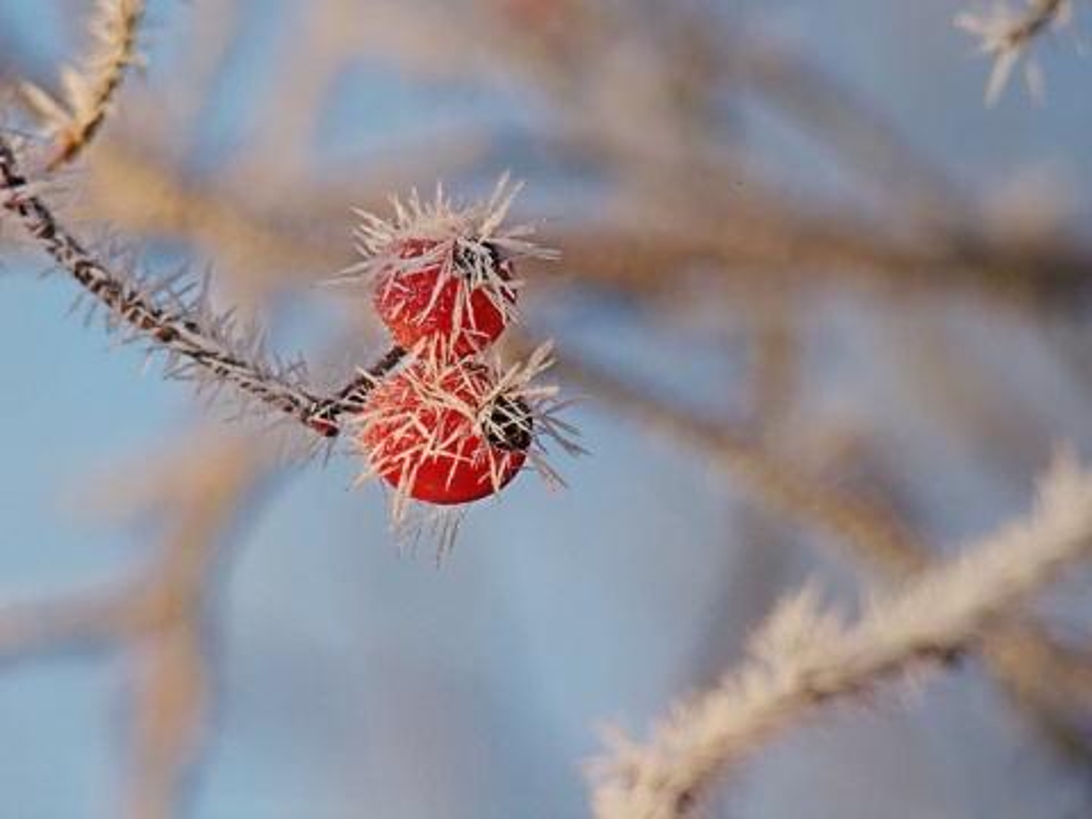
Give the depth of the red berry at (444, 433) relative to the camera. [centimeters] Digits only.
15.6
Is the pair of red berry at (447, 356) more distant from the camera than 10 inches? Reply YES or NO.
NO
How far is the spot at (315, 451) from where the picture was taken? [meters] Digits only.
0.158
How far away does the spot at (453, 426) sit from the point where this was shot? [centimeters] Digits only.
15.6
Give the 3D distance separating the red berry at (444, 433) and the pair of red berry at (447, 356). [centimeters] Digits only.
0.6
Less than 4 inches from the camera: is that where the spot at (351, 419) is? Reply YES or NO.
NO
